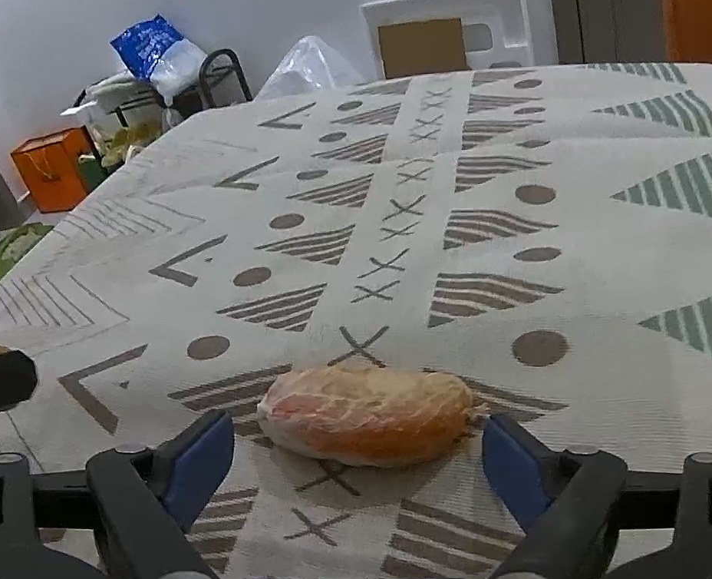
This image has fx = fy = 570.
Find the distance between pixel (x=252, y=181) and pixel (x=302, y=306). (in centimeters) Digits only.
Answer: 13.5
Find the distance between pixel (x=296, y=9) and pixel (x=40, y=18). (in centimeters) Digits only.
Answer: 109.2
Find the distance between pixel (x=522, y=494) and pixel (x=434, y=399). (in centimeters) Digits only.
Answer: 6.2
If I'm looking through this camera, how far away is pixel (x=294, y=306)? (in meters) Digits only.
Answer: 0.229
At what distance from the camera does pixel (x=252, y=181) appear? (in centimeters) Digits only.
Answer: 33.5
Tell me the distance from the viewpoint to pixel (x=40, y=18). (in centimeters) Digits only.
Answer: 179.1
